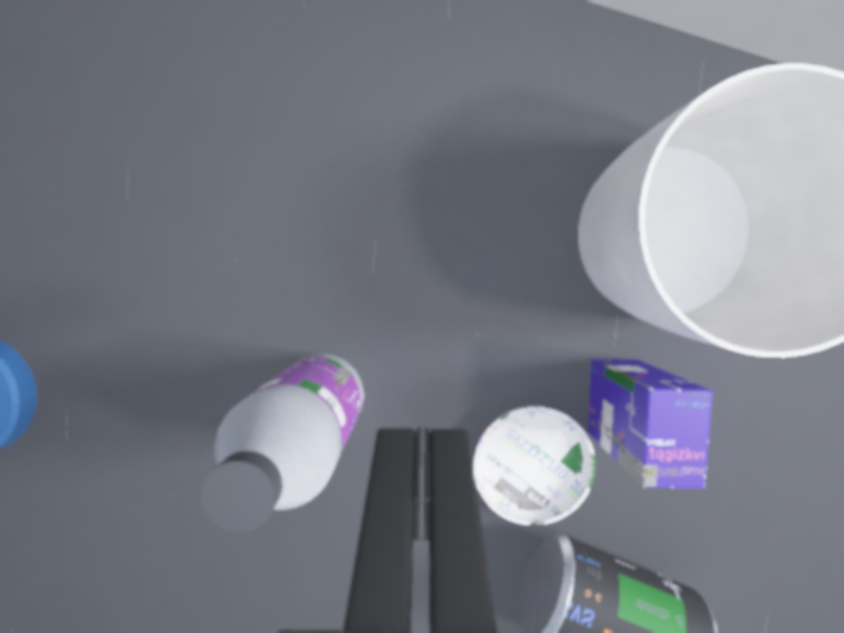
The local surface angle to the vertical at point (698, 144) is 9 deg.
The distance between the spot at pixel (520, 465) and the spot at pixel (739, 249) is 0.22 metres.
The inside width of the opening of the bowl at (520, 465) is 0.08 metres.
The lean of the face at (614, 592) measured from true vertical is 44 deg.
